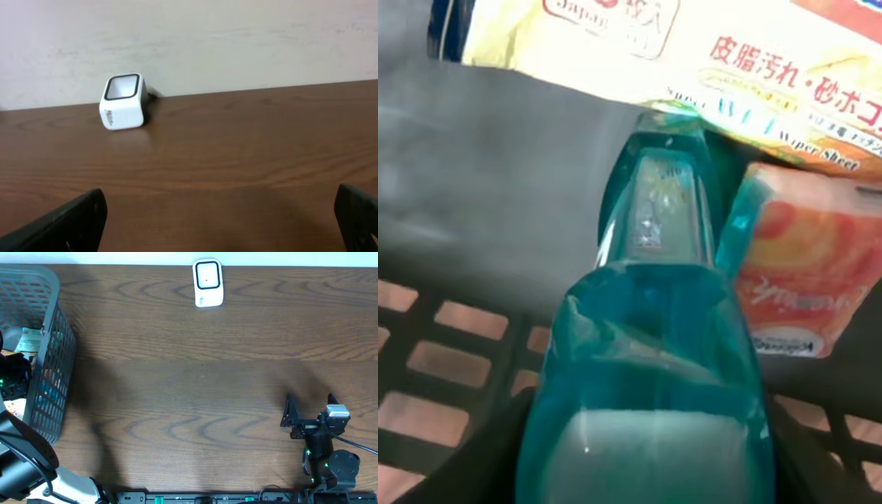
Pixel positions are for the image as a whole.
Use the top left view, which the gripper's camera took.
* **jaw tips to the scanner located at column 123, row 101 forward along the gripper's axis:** 14 inches
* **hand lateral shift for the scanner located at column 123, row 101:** 8 inches left
